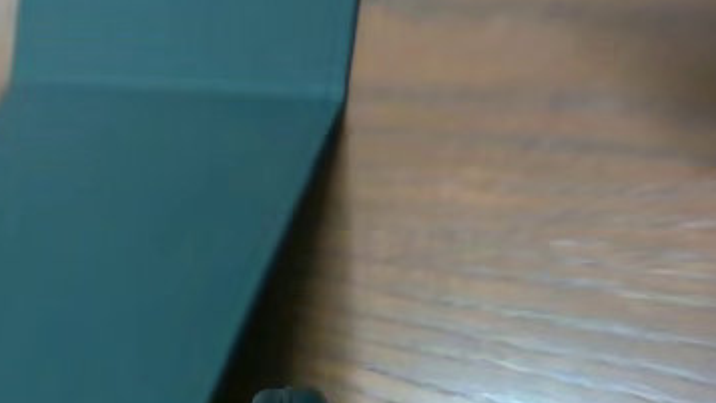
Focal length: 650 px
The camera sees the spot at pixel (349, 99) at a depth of nineteen centimetres.
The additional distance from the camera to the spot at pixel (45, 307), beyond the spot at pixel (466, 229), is three centimetres.
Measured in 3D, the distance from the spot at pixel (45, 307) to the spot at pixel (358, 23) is thirteen centimetres.
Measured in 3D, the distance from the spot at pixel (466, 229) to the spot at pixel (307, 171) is four centimetres.
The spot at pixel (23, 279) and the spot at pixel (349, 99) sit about thirteen centimetres from each other.
